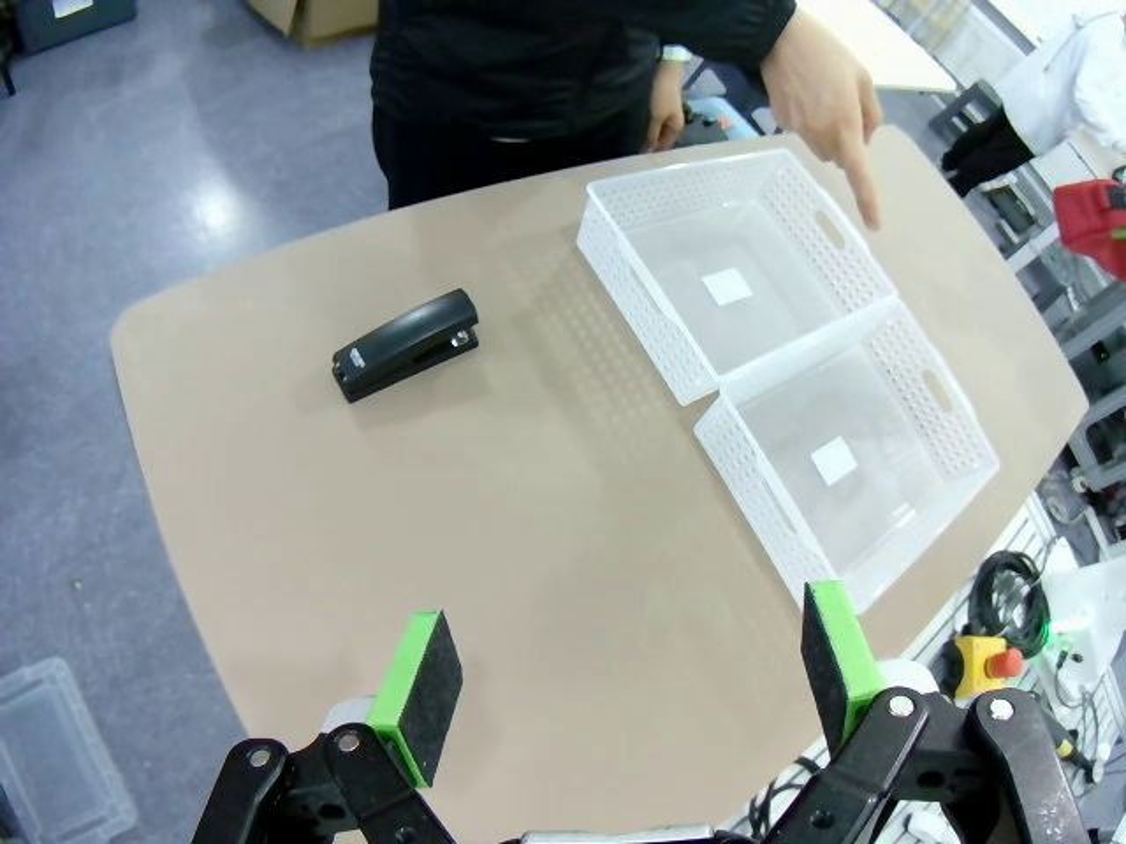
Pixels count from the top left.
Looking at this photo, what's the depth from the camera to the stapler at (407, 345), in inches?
18.1 in

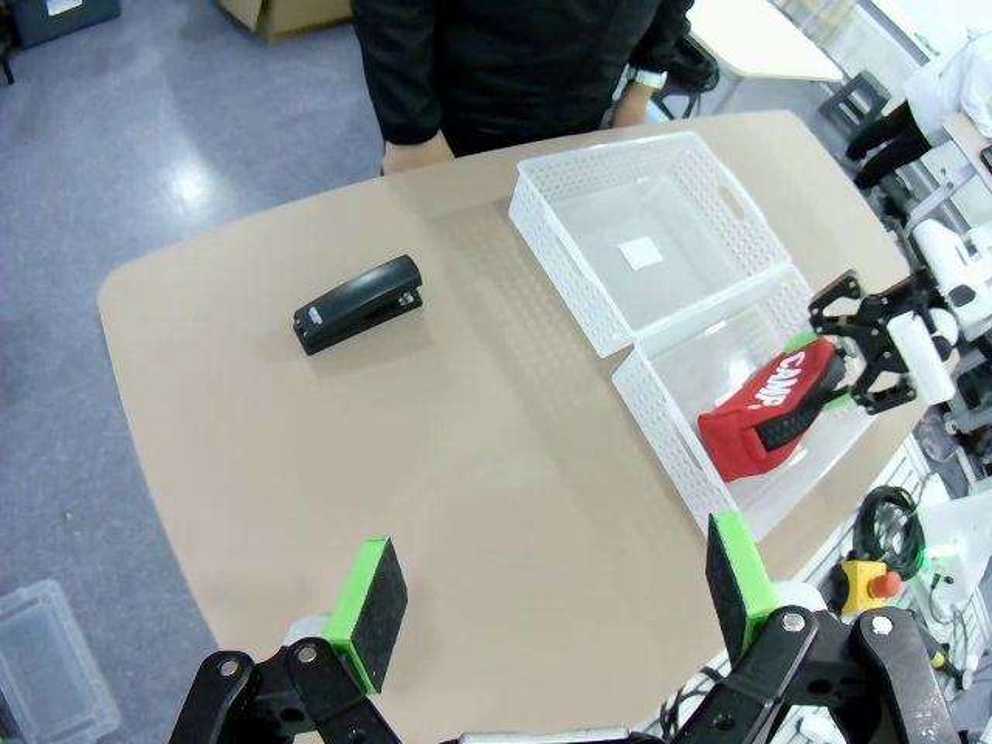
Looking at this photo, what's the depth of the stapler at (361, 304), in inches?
18.2 in

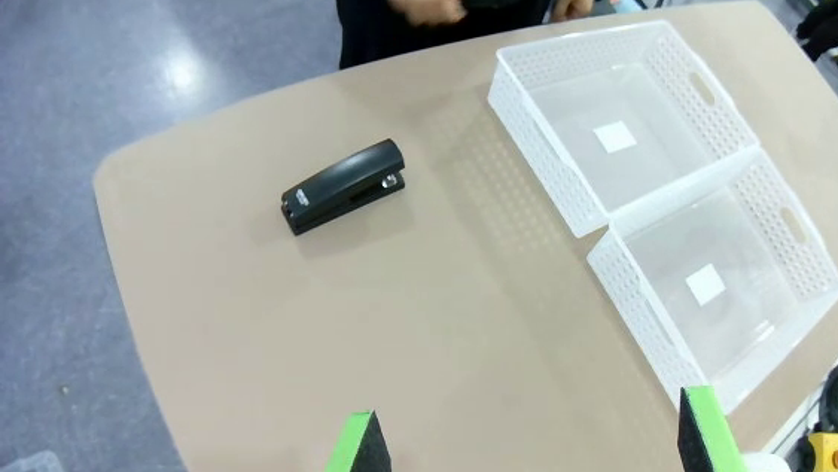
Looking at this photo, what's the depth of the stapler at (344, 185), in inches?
18.1 in

